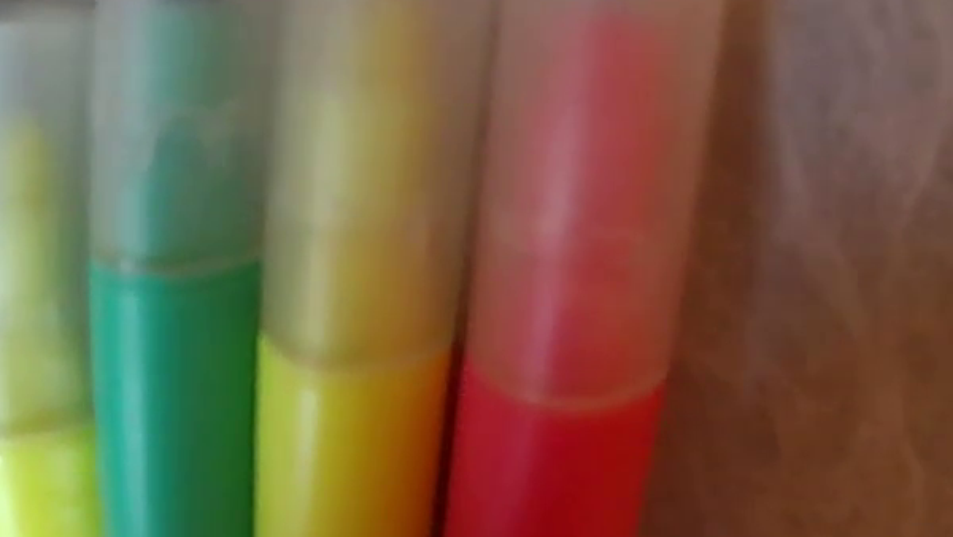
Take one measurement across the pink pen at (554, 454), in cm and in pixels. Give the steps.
True size: about 1.5 cm
Edge pixels: (452, 444), (649, 465)
Size in the image = sqrt((649 - 452)^2 + (465 - 444)^2) = 198 px
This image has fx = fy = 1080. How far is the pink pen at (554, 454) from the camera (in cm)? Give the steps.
Depth = focal length * true size / size in the image = 1080 * 1.5 / 198 = 8.2 cm
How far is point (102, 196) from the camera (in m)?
0.079
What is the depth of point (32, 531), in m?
0.089
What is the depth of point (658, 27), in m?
0.066
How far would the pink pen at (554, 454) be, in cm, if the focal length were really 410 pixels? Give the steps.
Depth = focal length * true size / size in the image = 410 * 1.5 / 198 = 3.1 cm
